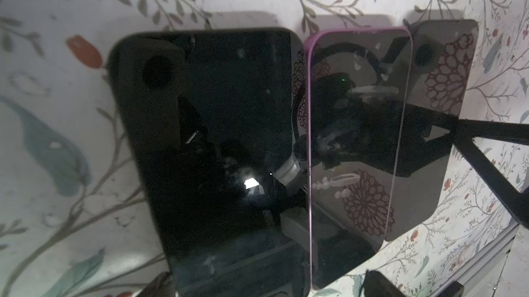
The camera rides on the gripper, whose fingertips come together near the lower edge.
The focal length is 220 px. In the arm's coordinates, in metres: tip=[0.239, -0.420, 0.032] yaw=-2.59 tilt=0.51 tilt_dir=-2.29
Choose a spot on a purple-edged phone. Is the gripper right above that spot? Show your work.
Purple-edged phone: at (352, 152)
Going straight down, the gripper lands at: (251, 254)
Gap right in the image ≈ 0.062 m
Gap up in the image ≈ 0.041 m
Image right, in the arm's axes = (cos(yaw), sin(yaw)) = (cos(-2.59), sin(-2.59)) = (-0.852, -0.524)
Image up, in the arm's axes = (-sin(yaw), cos(yaw)) = (0.524, -0.852)
Move = gap right * image right + gap up * image up = 0.062 * (-0.852, -0.524) + 0.041 * (0.524, -0.852) = (-0.031, -0.067) m
New position = tip + move = (0.239, -0.420) + (-0.031, -0.067) = (0.208, -0.487) m
Distance to move = sqrt((-0.031)^2 + (-0.067)^2) = 0.074 m
Lined up (within 0.02 m)? 0.074 >= 0.02, so no
